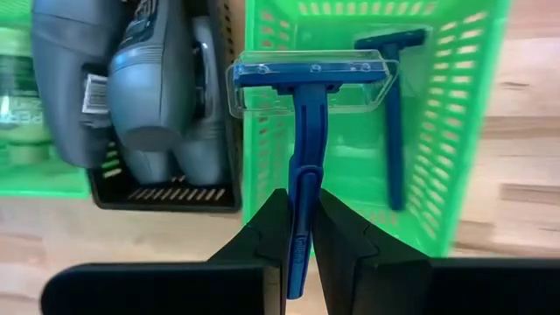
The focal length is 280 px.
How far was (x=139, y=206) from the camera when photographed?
0.193 meters

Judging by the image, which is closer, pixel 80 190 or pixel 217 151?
pixel 217 151

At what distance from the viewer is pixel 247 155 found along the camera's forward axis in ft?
0.520

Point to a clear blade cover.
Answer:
[360, 96]

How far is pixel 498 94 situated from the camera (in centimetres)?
17.2

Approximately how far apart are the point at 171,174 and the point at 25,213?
0.226 m

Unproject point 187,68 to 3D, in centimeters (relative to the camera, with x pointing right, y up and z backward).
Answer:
(-4.8, 4.6, -15.2)

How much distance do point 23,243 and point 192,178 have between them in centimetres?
27.6

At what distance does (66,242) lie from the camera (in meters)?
0.299

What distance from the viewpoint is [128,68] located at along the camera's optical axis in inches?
5.36

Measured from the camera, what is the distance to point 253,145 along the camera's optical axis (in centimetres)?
15.9

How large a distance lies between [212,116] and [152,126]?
0.047 metres

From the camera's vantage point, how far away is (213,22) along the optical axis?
147 millimetres

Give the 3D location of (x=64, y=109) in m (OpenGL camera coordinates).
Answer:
(-0.120, 0.026, -0.158)

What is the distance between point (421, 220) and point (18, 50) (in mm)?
290

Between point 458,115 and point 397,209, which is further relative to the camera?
point 397,209

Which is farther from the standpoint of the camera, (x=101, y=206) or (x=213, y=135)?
(x=101, y=206)

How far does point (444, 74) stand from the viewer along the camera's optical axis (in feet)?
0.522
